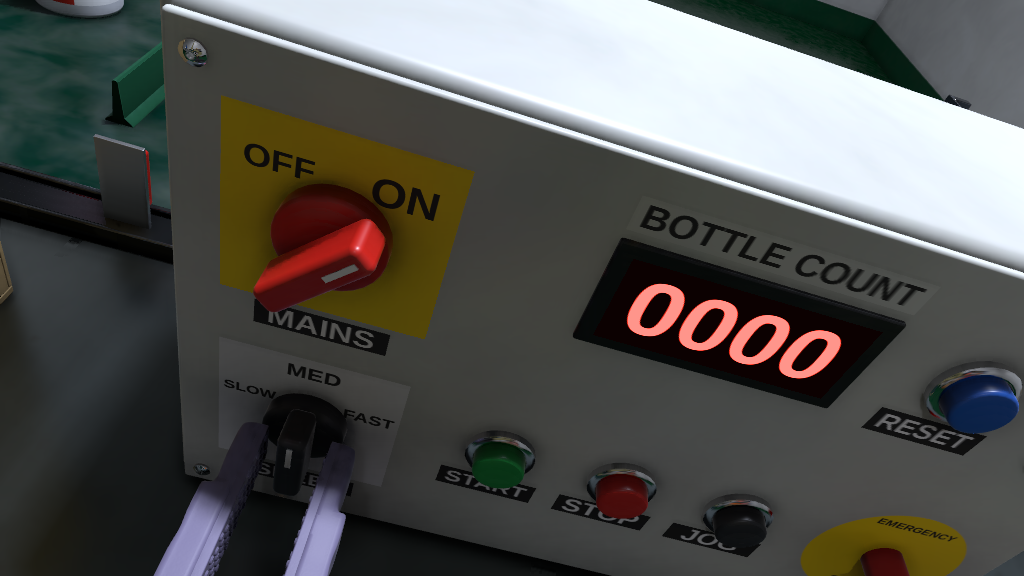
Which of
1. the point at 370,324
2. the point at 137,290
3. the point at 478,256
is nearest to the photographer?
the point at 478,256

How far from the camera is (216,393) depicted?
0.936 ft

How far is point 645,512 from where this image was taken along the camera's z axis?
0.313 meters

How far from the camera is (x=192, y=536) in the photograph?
23.2cm

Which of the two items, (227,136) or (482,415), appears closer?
(227,136)

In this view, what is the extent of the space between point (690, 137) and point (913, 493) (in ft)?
0.624

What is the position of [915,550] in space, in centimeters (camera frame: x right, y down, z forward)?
(18.3, 11.9, 31.1)

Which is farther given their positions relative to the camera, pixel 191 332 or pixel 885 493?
pixel 885 493

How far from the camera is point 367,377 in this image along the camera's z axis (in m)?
0.269

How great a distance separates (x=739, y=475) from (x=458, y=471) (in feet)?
0.395

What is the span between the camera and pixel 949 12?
11.694 feet

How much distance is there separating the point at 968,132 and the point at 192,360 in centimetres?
33.1

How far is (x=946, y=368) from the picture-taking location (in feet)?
0.780

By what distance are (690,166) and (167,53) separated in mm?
150

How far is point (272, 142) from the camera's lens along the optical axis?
20.4cm

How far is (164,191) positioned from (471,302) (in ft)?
1.138

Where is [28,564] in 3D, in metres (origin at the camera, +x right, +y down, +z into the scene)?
(-0.203, 0.116, 0.289)

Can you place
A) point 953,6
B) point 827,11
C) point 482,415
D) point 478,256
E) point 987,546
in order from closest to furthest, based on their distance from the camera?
point 478,256 → point 482,415 → point 987,546 → point 953,6 → point 827,11

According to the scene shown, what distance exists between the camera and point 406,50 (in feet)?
0.635

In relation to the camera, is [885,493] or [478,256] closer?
[478,256]

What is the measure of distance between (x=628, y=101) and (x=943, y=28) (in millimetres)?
4228

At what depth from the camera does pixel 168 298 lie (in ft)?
1.343

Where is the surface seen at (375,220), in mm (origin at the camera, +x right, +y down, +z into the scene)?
(-42, -21, 211)
